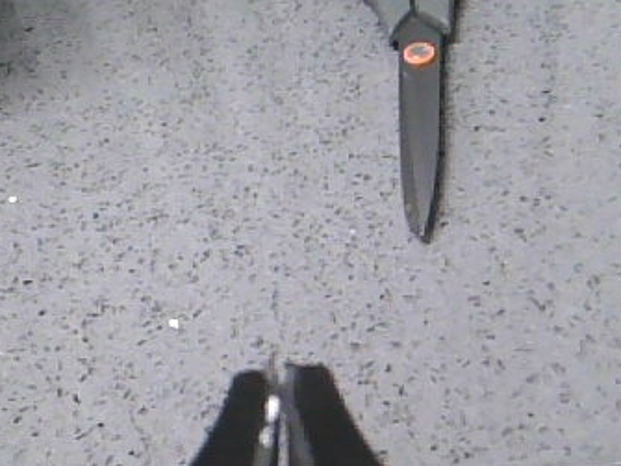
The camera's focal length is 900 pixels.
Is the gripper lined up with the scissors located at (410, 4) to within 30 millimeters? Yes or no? no
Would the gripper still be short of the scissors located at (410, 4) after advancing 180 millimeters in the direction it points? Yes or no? yes
